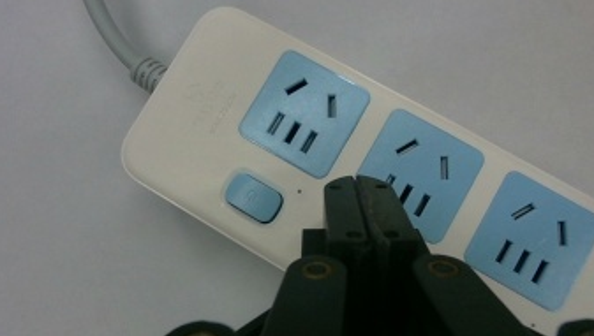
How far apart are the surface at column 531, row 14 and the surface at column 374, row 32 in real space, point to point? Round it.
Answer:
approximately 7 cm
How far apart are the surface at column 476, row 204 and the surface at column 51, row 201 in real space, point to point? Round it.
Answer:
approximately 17 cm
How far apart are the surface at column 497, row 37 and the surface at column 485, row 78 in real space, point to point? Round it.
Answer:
approximately 2 cm
